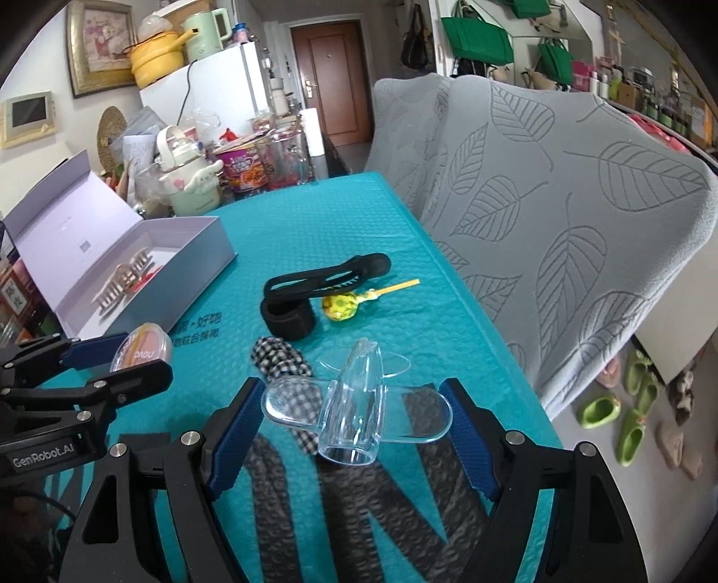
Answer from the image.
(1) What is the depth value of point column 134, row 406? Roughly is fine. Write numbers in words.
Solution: eighteen centimetres
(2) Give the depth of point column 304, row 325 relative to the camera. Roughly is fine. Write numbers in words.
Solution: twenty-one centimetres
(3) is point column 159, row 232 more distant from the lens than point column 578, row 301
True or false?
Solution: true
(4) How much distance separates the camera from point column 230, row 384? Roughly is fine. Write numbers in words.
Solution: nineteen centimetres
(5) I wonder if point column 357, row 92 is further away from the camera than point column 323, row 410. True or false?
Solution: true
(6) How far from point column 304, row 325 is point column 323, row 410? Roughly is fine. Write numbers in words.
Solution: eleven centimetres
